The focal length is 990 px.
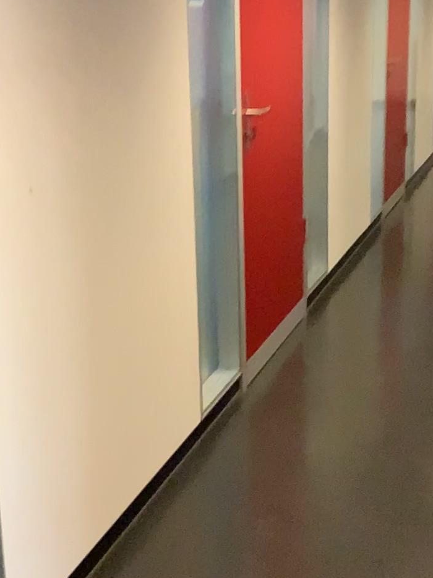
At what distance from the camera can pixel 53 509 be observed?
2342 millimetres

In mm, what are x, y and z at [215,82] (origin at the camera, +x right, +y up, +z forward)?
(-3, 728, 3463)

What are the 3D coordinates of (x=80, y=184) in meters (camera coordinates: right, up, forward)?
(-0.33, 0.25, 2.37)

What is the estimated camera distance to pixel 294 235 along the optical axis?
446cm

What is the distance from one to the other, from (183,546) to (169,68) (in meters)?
1.39

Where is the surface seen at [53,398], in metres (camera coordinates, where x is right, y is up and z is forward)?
(-0.38, -0.25, 2.30)

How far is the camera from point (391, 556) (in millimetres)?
2678

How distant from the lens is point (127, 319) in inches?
108

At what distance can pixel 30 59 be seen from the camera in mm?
2076

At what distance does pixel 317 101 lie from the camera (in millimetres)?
4616

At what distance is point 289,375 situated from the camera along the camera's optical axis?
159 inches

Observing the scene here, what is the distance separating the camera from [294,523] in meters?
2.86

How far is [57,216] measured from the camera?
2.25 m
